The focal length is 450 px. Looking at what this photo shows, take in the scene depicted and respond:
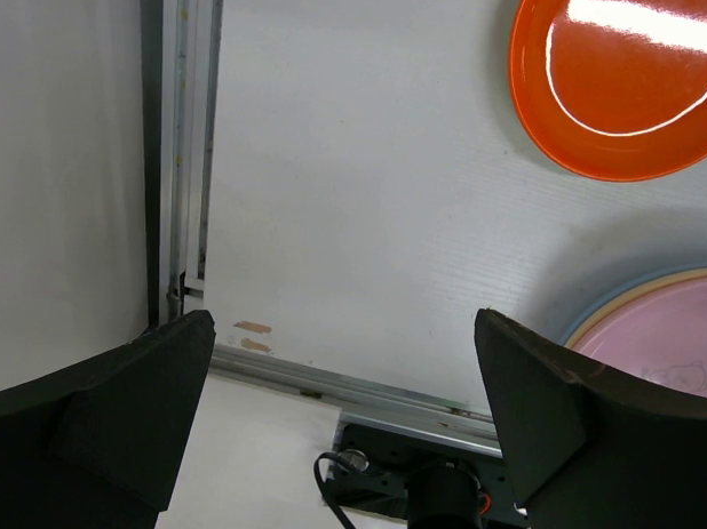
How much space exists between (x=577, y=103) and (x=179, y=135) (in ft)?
0.949

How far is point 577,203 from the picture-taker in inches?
11.85

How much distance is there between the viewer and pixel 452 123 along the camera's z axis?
0.292 meters

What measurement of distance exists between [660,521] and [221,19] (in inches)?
13.05

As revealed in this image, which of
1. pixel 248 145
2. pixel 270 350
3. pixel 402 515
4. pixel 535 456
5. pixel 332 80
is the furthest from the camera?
pixel 402 515

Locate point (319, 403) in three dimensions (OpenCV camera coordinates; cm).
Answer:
(-3.0, 12.4, 39.7)

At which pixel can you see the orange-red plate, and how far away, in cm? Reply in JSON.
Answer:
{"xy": [618, 81], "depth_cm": 26.4}

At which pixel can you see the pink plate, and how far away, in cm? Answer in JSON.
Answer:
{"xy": [664, 344], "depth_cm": 33.3}

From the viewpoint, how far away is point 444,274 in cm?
33.5

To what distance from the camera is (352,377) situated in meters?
0.384

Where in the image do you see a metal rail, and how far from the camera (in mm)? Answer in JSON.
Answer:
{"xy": [331, 384], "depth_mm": 391}

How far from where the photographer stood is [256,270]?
1.163ft

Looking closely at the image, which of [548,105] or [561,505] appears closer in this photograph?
[561,505]

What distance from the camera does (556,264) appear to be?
1.049 ft

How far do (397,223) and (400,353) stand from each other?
0.112 metres

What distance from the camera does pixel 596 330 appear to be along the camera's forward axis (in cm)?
31.5

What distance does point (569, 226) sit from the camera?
30.8cm

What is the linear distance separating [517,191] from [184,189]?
259 mm

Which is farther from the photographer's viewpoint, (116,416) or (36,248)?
(36,248)

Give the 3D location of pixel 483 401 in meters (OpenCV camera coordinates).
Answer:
(0.110, 0.116, 0.376)
